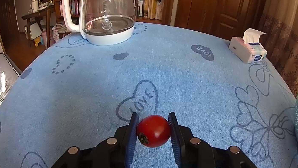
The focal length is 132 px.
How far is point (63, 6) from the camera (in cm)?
23.6
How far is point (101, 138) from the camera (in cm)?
14.9
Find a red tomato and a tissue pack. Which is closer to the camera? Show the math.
Red tomato: at (154, 130), depth ~ 10.7 cm
Tissue pack: at (248, 49), depth ~ 30.5 cm
Comparison: 10.7 < 30.5
Answer: red tomato
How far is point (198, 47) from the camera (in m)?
0.353
